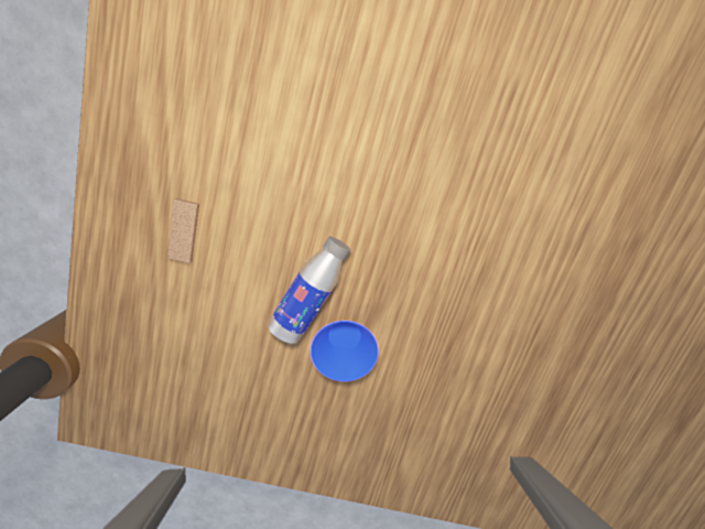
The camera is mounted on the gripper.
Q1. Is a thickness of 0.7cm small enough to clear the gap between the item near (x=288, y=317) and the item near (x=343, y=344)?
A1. Yes.

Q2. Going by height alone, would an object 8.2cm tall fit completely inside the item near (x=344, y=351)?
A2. No.

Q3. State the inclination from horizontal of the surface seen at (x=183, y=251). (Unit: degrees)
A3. 0 deg.

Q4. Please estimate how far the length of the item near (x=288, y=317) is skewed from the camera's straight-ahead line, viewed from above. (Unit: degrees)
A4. 34 deg.

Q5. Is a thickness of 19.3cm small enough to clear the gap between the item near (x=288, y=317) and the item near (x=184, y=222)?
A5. No.

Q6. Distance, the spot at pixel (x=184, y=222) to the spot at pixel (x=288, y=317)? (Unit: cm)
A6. 16.5cm.

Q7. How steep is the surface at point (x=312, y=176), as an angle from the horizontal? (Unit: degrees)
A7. 0 deg.

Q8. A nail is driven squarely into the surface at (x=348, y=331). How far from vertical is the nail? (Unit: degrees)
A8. 1 deg.

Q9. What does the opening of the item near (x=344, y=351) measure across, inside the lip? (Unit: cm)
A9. 8.0cm.

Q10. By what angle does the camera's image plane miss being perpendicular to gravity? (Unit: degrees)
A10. 18 deg.

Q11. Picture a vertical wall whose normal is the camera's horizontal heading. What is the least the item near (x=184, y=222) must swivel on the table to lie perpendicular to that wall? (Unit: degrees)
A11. 16 deg.

